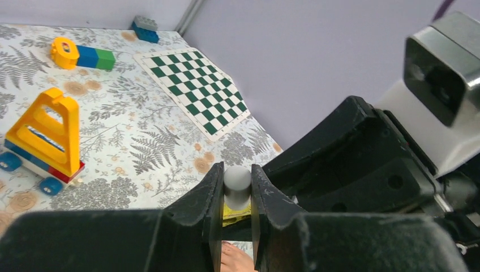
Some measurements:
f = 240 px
Prompt: Hey, how wide's the white knob near (232, 177)? Round it. Tell me briefly.
Response: That'd be about 0.01 metres.

Prompt: real length of the white knob near (232, 177)? Round it. Tell me briefly.
Response: About 0.02 metres, I think.

